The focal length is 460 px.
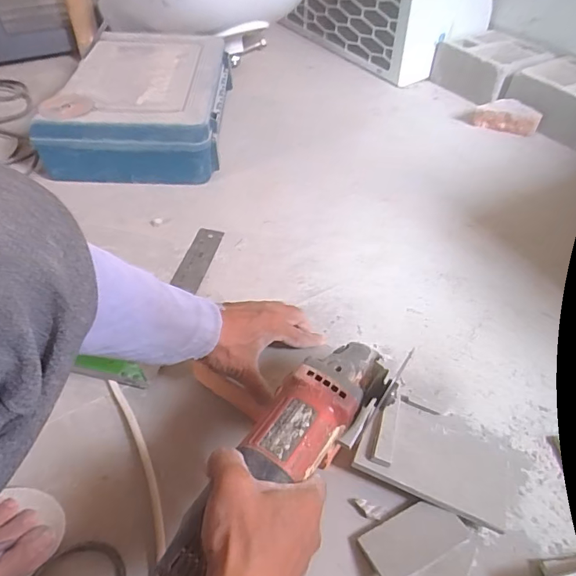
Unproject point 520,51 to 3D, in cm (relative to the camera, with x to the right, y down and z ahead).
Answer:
(58.2, -59.2, 114.9)

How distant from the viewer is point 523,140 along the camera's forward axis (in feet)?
3.303

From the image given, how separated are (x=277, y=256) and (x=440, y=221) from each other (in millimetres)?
298

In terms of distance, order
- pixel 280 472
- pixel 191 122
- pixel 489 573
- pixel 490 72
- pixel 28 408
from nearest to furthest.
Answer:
pixel 28 408 → pixel 280 472 → pixel 489 573 → pixel 191 122 → pixel 490 72

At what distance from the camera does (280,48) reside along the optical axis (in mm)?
1339

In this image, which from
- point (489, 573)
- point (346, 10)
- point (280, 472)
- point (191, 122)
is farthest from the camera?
point (346, 10)

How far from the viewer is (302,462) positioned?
13.86 inches

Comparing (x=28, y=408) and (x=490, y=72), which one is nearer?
(x=28, y=408)

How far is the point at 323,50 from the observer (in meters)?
1.320

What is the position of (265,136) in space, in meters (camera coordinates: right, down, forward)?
(-0.049, -0.332, 1.007)

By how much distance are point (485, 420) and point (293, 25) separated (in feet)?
4.286

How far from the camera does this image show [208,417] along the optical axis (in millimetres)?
522

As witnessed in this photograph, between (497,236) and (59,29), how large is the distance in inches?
45.41

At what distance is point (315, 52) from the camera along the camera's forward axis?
1324 millimetres

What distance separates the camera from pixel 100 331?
38.0cm

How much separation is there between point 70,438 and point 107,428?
38mm

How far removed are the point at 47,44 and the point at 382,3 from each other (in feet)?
2.776

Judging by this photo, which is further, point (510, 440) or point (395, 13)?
point (395, 13)

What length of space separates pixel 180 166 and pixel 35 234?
2.181 ft

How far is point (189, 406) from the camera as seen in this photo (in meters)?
0.531

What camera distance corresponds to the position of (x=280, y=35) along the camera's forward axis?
138.9cm

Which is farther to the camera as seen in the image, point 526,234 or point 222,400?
point 526,234

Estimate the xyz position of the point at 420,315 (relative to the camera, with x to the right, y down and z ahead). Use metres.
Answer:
(0.187, 0.038, 0.651)
